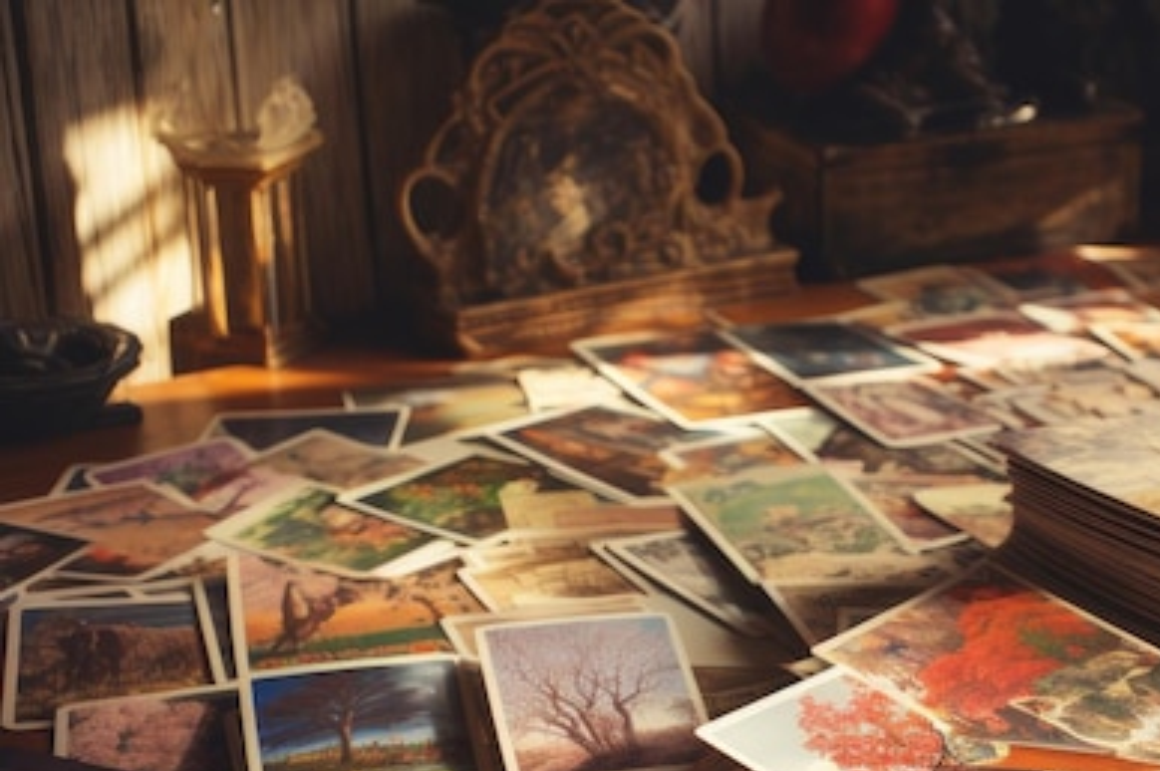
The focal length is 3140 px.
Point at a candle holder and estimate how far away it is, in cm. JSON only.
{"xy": [243, 252], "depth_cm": 134.2}
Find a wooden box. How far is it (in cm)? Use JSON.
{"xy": [949, 192], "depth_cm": 153.1}
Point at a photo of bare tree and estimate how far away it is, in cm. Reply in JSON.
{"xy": [590, 697], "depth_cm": 107.5}
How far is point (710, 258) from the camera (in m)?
1.47
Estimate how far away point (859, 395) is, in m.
1.35
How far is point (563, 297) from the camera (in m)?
1.41
